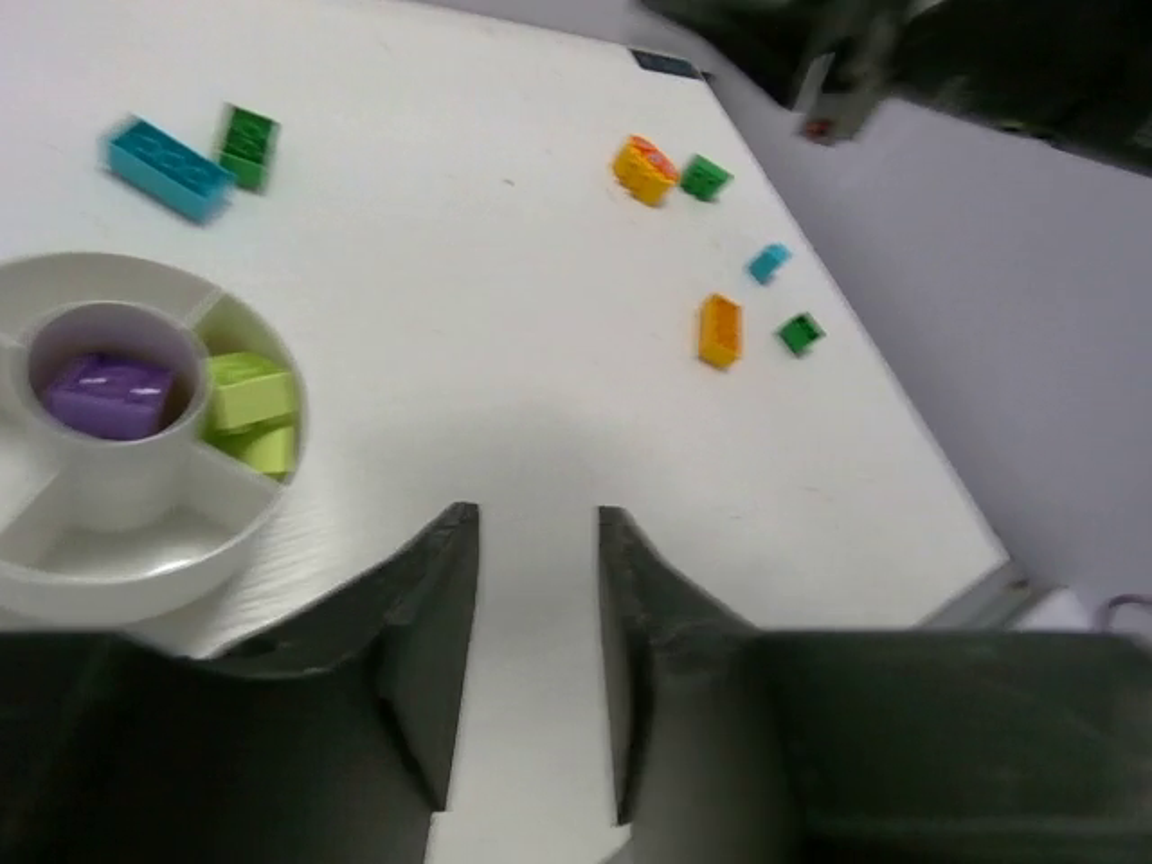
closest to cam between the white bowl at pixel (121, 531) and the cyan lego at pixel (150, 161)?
the white bowl
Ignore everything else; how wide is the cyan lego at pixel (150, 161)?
3.8 centimetres
